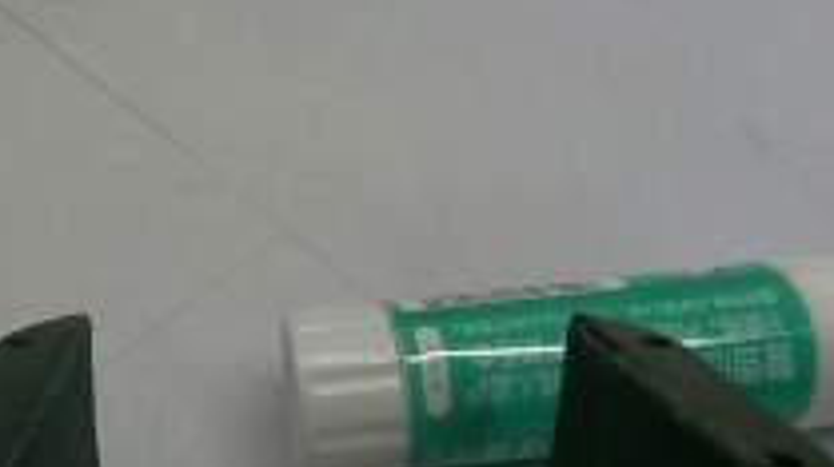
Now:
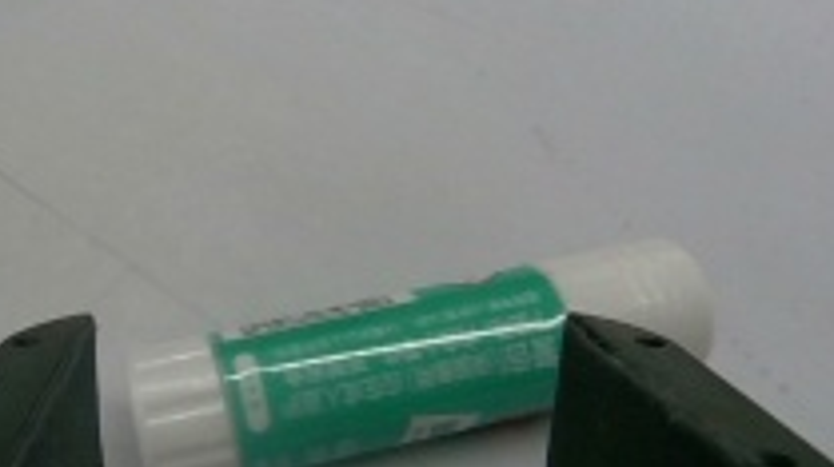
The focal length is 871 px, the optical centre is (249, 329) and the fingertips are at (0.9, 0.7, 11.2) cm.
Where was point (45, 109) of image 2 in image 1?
[201, 61]
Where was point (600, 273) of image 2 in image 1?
out of view
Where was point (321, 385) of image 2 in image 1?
[514, 370]
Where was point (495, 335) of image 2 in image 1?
[722, 336]
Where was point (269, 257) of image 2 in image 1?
[439, 234]
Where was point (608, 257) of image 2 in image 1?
out of view
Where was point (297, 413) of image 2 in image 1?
[483, 399]
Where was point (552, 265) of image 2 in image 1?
[791, 264]
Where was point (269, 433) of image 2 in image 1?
[448, 419]
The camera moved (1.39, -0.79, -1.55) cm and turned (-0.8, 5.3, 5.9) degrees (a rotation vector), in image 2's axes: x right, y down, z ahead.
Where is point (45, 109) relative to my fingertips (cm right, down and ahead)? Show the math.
Match in image 1: (201, 61)
Lens distortion: small
Corrected for the turn = (201, 61) rotated by (0.8, -5.3, -5.9) degrees = (91, 55)
Parallax in y = 55 - 109 = -54 px
Pixels from centre = 55 - 329 = -274 px
Depth = (focal length · move down - pixels from centre · move ahead) / parallax = (871 · (-0.79) - (-274) · (-1.55)) / (-54) = (-688.09 - 424.7) / (-54) = -1112.79 / (-54) = 20.6 cm
Right of the camera = (x - centre x) · depth / focal length = (45 - 249) · 20.6 / 871 = -4.8 cm
Down from the camera = (y - centre y) · depth / focal length = (109 - 329) · 20.6 / 871 = -5.2 cm
From the fingertips = (right, down, depth) - fingertips = (-4.8, -5.2, 20.6) - (0.9, 0.7, 11.2) = (-5.7, -5.9, 9.4) cm
If I closed now, would that point be between the fingertips? no
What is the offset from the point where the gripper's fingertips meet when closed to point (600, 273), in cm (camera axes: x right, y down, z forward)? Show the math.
Match in image 1: out of view, so can't triangulate
Estimated depth ≈ 14.5 cm
Right of the camera = (x - centre x) · depth / focal length = (600 - 249) · 14.5 / 871 = 5.8 cm
Down from the camera = (y - centre y) · depth / focal length = (273 - 329) · 14.5 / 871 = -0.9 cm
From the fingertips = (right, down, depth) - fingertips = (5.8, -0.9, 14.5) - (0.9, 0.7, 11.2) = (4.9, -1.6, 3.3) cm
If I closed now, would that point be between the fingertips? no
